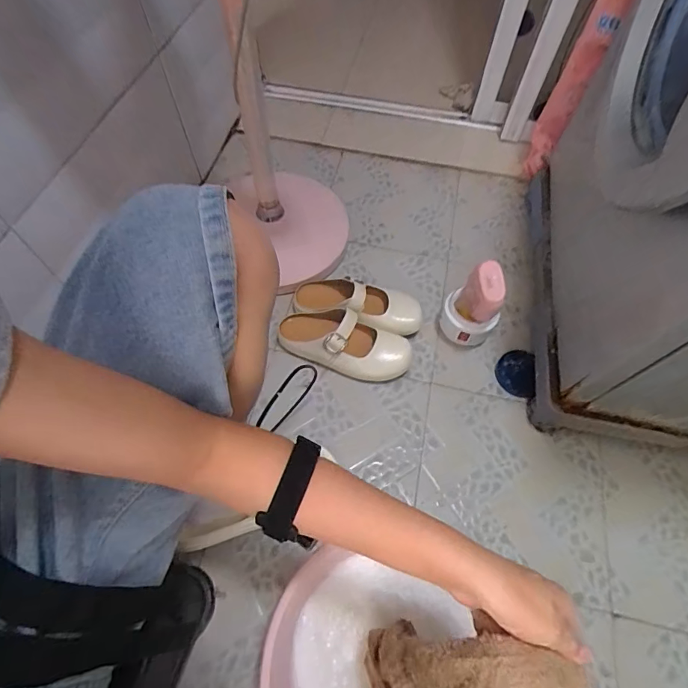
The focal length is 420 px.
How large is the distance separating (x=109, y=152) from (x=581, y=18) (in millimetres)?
1017

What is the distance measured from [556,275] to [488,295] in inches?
8.11

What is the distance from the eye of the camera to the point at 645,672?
589 millimetres

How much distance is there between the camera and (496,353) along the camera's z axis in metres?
0.824

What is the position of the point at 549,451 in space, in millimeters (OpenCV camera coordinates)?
(355, 186, 733)

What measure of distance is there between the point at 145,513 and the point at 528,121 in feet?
3.814

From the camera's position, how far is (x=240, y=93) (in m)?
0.734

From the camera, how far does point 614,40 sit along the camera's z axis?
0.767m

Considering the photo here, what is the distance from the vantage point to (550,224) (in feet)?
2.880

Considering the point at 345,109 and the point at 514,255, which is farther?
the point at 345,109

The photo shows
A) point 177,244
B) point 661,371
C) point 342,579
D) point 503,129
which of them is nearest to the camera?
point 177,244

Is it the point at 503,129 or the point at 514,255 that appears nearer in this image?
the point at 514,255

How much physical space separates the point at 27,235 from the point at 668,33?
2.968 feet

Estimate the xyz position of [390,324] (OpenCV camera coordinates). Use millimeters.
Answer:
(87, -37, 793)

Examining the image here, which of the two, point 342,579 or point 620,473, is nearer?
point 342,579

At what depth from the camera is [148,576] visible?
41.3cm

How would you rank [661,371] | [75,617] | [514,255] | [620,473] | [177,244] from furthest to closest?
[514,255], [620,473], [661,371], [75,617], [177,244]

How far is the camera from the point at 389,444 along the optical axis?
28.87 inches

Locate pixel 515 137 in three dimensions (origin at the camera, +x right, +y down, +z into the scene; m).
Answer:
(0.439, -0.529, 1.083)

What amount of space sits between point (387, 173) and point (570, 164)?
393mm

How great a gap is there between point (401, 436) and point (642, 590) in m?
0.418

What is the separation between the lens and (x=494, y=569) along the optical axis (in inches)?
12.19

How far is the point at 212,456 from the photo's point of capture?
0.994 feet
